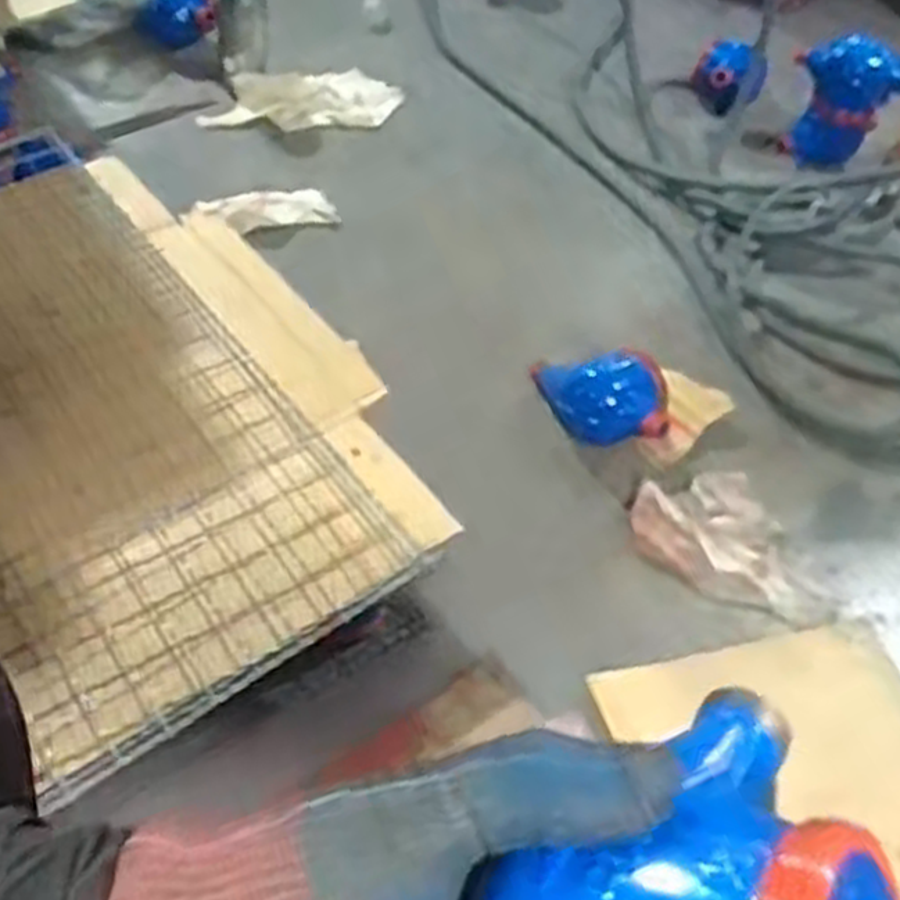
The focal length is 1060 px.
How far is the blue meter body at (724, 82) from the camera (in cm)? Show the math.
Endpoints: (697, 95), (754, 48)
Actual span ~ 9.8 cm
Apparent span = sqrt((754 - 697)**2 + (95 - 48)**2) = 74 px
Distance = focal length * actual span / apparent span = 1060 * 9.8 / 74 = 140.4 cm
